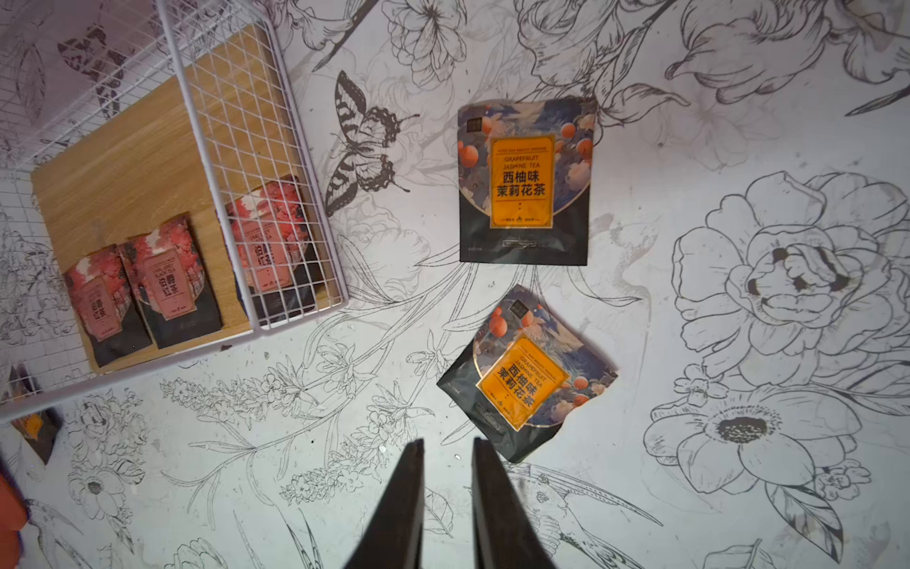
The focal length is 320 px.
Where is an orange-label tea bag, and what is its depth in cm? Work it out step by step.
Position in the image: (526, 376)
Edge pixels: (495, 407), (546, 354)
Size in the image = √((546 - 495)² + (407 - 354)²) = 74 px
Physical size ≈ 5.0 cm
Distance = focal length × physical size / size in the image = 320 × 5.0 / 74 = 21.6 cm
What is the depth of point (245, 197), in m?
0.237
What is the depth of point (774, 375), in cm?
17.4
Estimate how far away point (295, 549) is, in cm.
28.8
